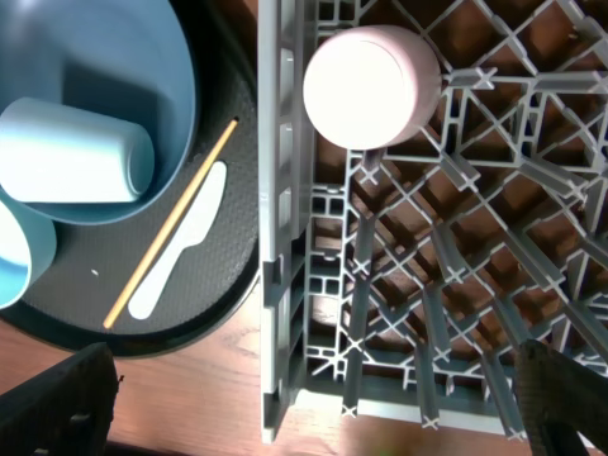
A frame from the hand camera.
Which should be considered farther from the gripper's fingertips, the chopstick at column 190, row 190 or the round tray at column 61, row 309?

the round tray

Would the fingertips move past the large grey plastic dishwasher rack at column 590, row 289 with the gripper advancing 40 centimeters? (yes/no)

yes

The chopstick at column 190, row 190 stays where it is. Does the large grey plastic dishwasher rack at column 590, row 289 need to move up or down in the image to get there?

up

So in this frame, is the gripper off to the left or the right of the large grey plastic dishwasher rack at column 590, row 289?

left

